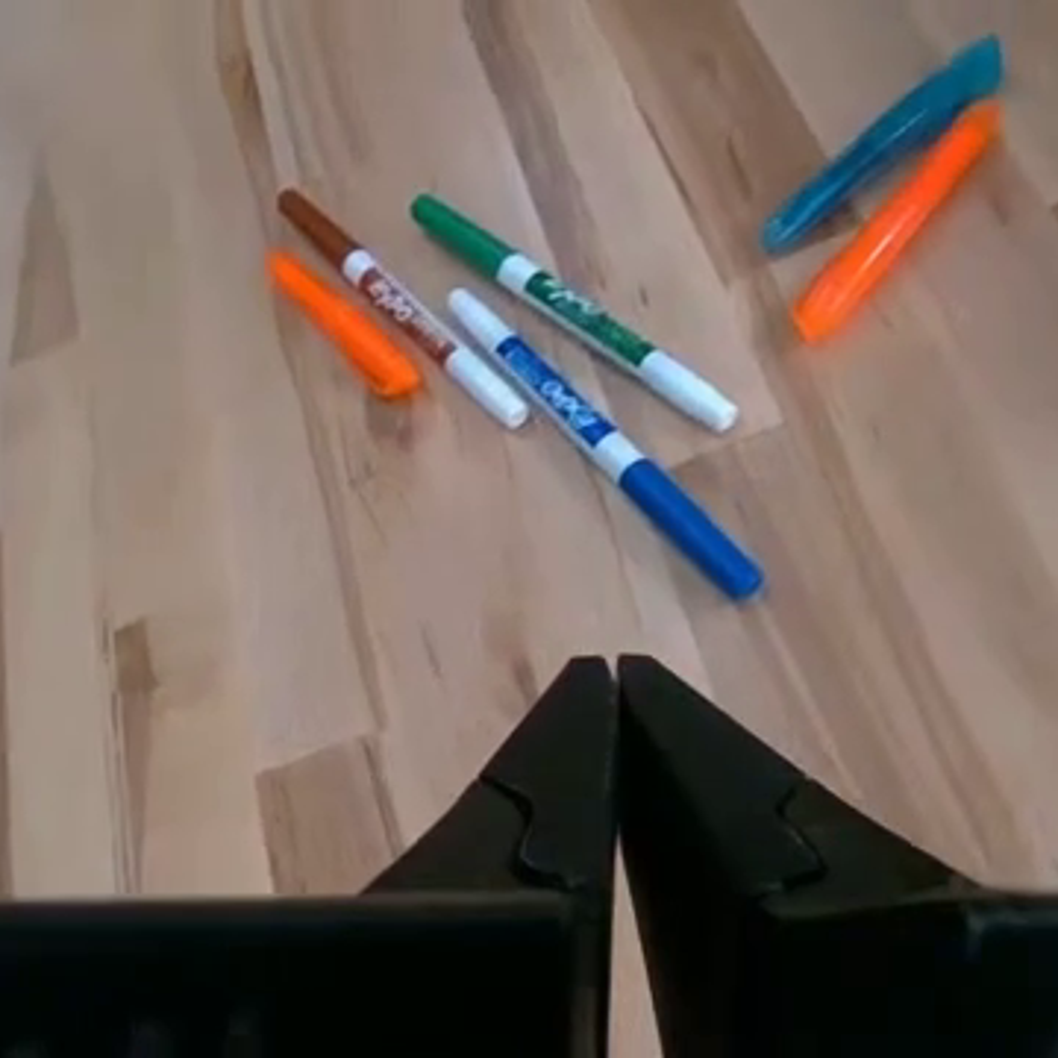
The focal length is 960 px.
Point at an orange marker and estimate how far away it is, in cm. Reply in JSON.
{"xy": [859, 265], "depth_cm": 26.0}
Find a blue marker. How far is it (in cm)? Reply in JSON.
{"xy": [677, 515], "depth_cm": 24.9}
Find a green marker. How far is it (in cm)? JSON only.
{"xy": [456, 233], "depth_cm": 30.8}
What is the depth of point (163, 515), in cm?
31.7
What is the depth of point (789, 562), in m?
0.246
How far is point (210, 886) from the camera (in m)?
0.266
